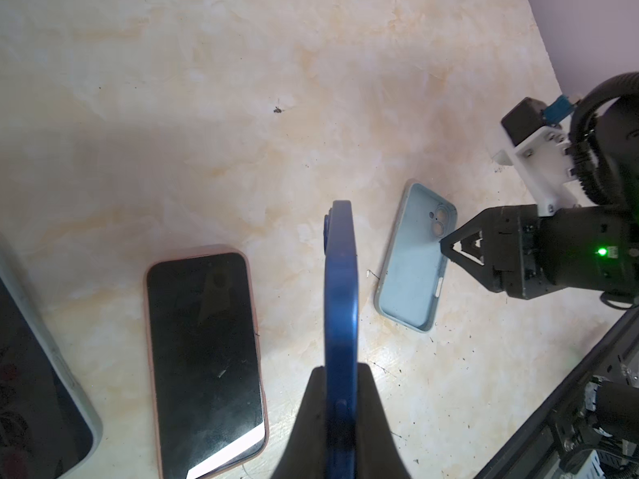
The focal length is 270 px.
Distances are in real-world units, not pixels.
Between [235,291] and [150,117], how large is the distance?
0.501 ft

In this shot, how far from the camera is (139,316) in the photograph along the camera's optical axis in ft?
0.695

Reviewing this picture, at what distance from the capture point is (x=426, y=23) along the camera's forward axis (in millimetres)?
371

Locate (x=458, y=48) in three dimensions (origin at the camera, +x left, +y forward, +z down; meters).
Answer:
(-0.211, 0.388, -0.272)

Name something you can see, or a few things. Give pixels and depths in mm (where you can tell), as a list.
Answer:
- grey case (6, 354)
- table (284, 175): 265 mm
- pink case (204, 359): 213 mm

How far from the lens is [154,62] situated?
0.782ft

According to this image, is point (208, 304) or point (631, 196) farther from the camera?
point (208, 304)

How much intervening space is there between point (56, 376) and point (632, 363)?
0.726 metres

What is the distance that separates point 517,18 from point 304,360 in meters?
0.651

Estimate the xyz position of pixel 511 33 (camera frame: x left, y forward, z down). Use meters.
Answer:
(-0.344, 0.449, -0.345)

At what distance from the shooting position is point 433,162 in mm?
337

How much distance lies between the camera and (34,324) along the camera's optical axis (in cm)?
18.7

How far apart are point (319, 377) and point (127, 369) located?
0.620 ft

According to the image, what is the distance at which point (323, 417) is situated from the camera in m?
0.068

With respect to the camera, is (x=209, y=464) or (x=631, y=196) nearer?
(x=631, y=196)

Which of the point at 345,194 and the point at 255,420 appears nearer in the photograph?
the point at 255,420

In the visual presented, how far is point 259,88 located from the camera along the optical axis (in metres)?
0.269

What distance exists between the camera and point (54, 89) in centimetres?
21.2
